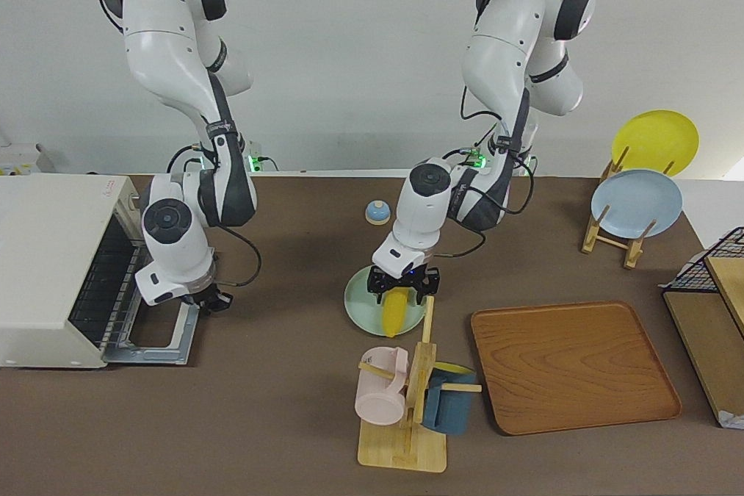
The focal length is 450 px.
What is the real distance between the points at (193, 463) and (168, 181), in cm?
50.0
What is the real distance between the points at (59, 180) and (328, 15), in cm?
99.9
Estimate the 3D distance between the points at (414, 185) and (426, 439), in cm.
46.4
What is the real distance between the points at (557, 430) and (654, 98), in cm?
157.6
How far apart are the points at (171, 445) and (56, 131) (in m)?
1.575
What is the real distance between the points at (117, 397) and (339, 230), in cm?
60.1
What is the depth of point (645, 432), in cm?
85.9
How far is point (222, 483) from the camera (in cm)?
79.5
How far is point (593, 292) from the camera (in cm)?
103.8
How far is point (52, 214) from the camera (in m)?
0.881
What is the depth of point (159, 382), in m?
0.901
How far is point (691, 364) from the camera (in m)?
0.940
